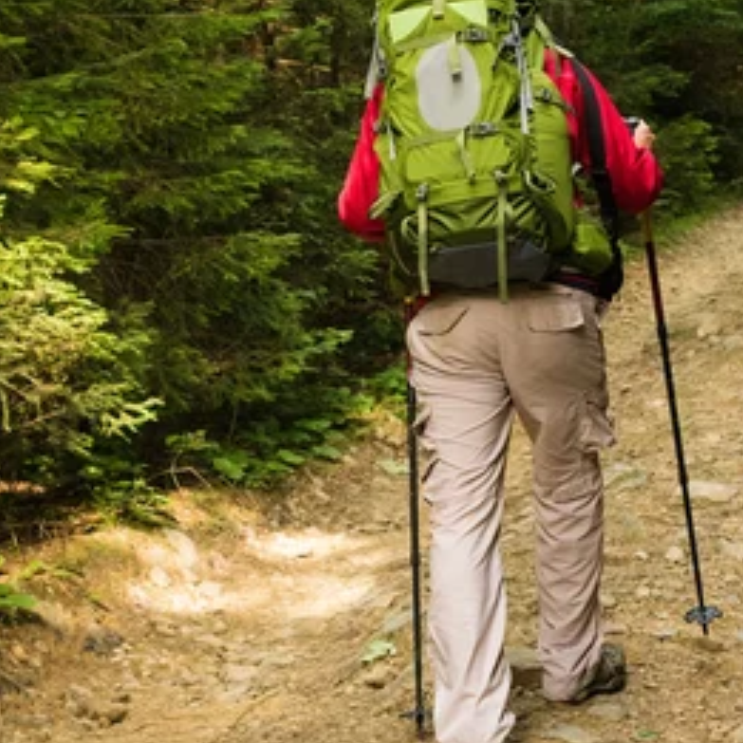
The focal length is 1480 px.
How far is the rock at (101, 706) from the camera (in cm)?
585.9
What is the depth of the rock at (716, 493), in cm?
720.3
